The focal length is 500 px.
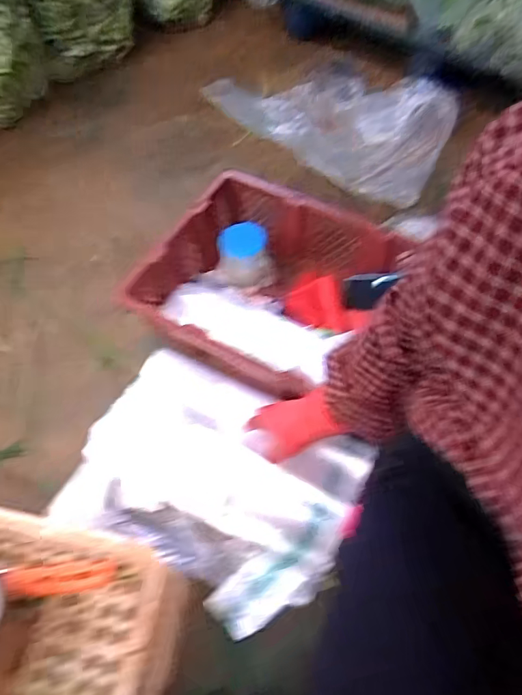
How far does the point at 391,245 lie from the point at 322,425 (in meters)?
0.40

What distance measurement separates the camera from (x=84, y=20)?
1168 millimetres

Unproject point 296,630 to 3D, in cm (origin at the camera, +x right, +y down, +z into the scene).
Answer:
(4.5, 36.2, 63.4)

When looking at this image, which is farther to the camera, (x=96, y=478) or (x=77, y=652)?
(x=96, y=478)

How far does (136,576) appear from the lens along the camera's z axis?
1.729 feet

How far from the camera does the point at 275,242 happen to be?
3.146 feet

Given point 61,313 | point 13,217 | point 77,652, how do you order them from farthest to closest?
point 13,217
point 61,313
point 77,652

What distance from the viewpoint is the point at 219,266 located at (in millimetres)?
932

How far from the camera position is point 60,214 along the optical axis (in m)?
1.03

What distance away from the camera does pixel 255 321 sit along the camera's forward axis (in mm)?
833

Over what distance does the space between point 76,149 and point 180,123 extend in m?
0.26

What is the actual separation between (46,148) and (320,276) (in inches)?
28.74

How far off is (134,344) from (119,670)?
0.51 meters

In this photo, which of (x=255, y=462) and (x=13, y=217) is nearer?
(x=255, y=462)

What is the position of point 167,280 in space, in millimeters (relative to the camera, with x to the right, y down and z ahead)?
(-162, -116, 863)

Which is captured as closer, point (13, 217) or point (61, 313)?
point (61, 313)

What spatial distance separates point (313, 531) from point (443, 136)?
0.84 metres

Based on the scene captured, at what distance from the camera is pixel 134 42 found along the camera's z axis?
1.27 metres

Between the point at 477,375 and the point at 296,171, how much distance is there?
0.90 meters

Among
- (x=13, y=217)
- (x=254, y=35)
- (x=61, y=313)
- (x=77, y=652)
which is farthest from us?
(x=254, y=35)

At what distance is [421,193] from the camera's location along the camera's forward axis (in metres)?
1.02

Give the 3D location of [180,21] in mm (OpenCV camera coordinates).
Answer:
(-217, -873, 1325)

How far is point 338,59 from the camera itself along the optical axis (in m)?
1.21
